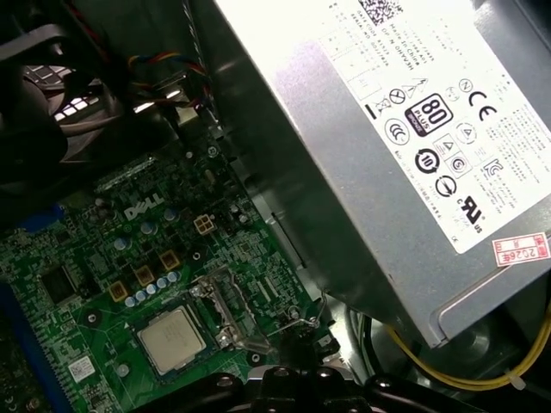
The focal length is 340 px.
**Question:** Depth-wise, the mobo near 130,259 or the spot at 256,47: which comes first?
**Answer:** The spot at 256,47

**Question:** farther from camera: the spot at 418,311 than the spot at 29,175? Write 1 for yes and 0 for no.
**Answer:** 0

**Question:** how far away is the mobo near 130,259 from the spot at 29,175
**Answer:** 3.6 inches

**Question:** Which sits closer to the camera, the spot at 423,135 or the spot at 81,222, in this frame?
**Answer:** The spot at 423,135

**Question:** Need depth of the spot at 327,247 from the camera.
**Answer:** 5.3 inches

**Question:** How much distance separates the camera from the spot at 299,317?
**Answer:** 8.7 inches

